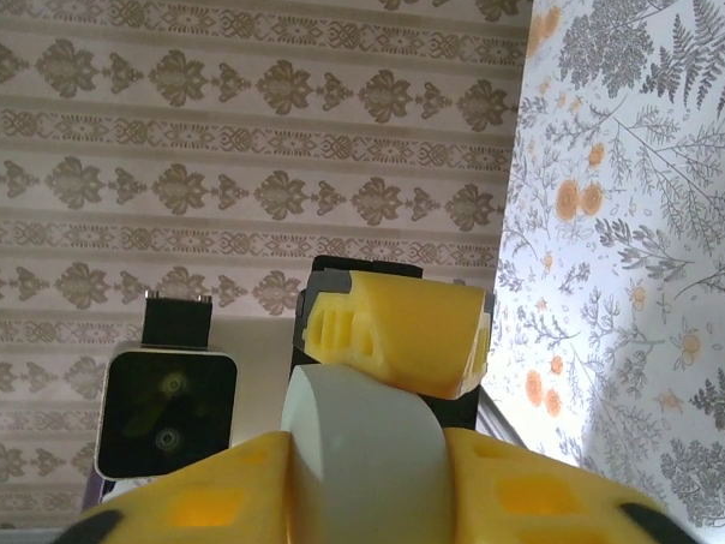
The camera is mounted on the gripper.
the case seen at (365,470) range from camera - 0.075 m
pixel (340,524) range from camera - 0.071 m
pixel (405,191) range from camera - 0.669 m
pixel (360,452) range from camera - 0.077 m
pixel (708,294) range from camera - 0.292 m
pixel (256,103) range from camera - 0.621 m
